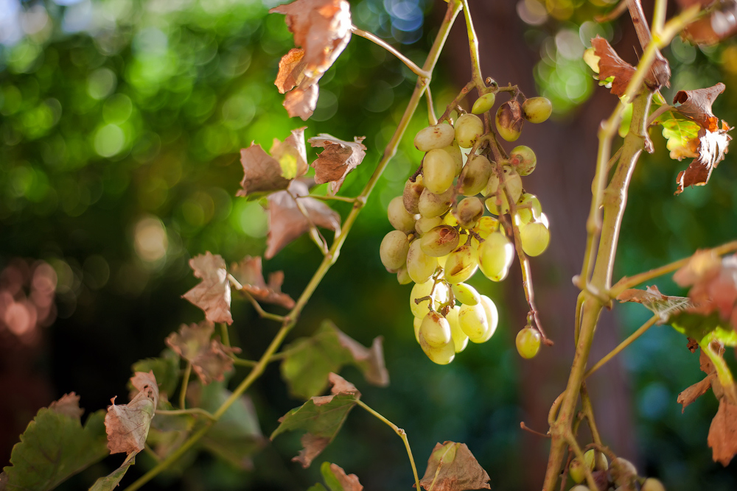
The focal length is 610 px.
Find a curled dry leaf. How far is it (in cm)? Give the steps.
Pixel: (133, 417)
Opposite edges: (116, 453), (152, 372)
Apparent size = sqrt((152 - 116)**2 + (453 - 372)**2) = 89 px
Actual size ~ 4.3 cm
Depth = focal length * actual size / apparent size = 610 * 4.3 / 89 = 29.5 cm
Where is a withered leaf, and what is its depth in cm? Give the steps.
Pixel: (320, 418)
Opposite edges: (292, 459), (351, 383)
Apparent size = sqrt((351 - 292)**2 + (459 - 383)**2) = 96 px
Actual size ~ 5.0 cm
Depth = focal length * actual size / apparent size = 610 * 5.0 / 96 = 31.8 cm
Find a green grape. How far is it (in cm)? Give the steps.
Pixel: (495, 256)
Opposite edges: (492, 280), (499, 232)
Apparent size = sqrt((499 - 492)**2 + (280 - 232)**2) = 49 px
Actual size ~ 2.1 cm
Depth = focal length * actual size / apparent size = 610 * 2.1 / 49 = 26.1 cm
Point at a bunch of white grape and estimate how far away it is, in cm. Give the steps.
Pixel: (461, 232)
Opposite edges: (444, 363), (481, 98)
Apparent size = sqrt((481 - 444)**2 + (363 - 98)**2) = 268 px
Actual size ~ 12.1 cm
Depth = focal length * actual size / apparent size = 610 * 12.1 / 268 = 27.5 cm
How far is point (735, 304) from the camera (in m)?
0.209
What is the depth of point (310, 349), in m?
0.465
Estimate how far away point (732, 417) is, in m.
0.242
